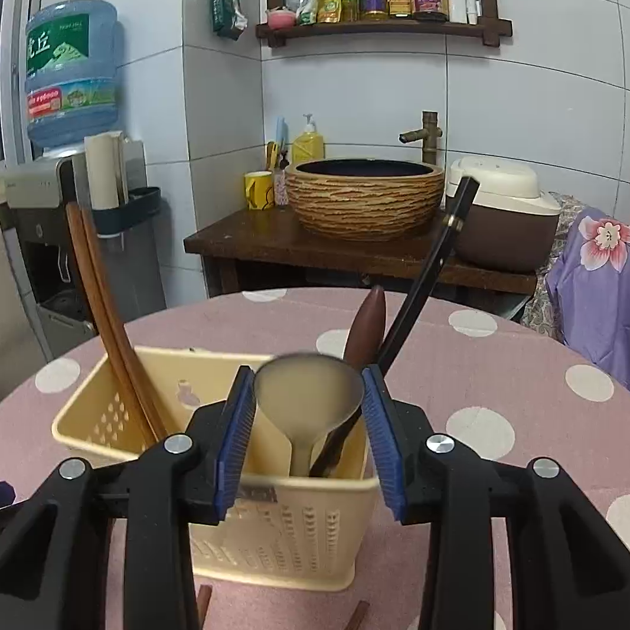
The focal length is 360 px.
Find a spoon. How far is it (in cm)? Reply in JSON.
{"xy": [309, 393], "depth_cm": 11.7}
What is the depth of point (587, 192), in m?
0.850
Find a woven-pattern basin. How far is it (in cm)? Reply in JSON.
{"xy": [355, 199], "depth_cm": 70.0}
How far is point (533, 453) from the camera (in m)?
0.260
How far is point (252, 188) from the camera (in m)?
1.042
